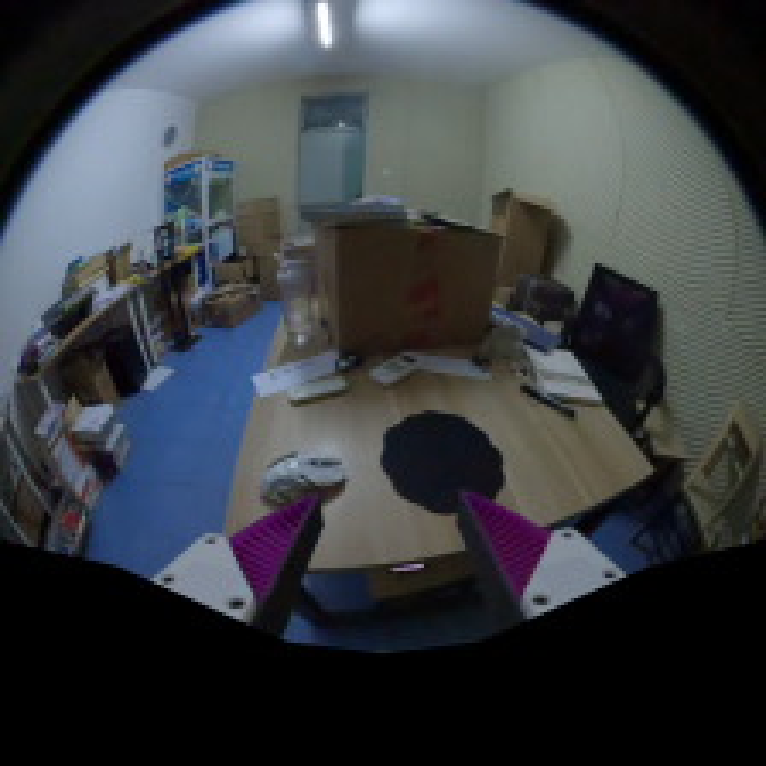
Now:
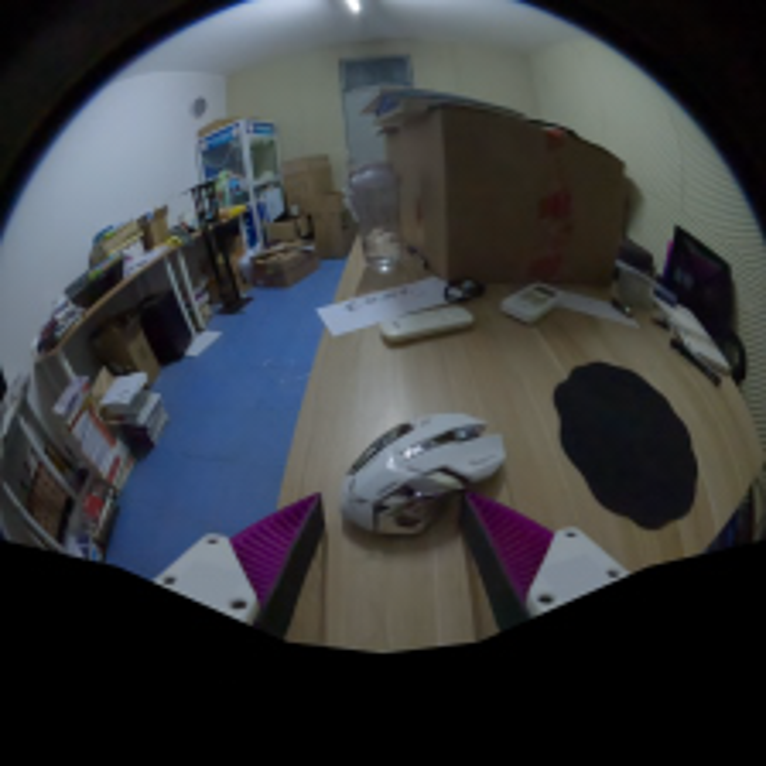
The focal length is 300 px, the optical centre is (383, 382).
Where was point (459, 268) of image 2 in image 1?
[349, 344]
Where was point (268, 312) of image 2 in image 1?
[215, 352]
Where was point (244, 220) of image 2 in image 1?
[197, 259]
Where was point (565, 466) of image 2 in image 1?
[379, 475]
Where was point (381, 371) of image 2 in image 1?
[285, 420]
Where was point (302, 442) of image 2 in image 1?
[241, 460]
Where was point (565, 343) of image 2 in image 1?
[410, 399]
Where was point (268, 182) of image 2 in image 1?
[221, 222]
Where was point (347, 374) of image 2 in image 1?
[266, 422]
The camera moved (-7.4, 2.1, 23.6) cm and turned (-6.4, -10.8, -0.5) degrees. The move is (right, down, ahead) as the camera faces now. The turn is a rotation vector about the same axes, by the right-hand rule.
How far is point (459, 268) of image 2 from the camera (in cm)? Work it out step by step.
In image 1: (349, 344)
Lens distortion: too large to triangulate
Depth by eye ≈ 45.5 cm
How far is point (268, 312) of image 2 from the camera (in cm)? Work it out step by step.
In image 1: (215, 352)
Lens distortion: too large to triangulate
Depth by eye ≈ 211.2 cm
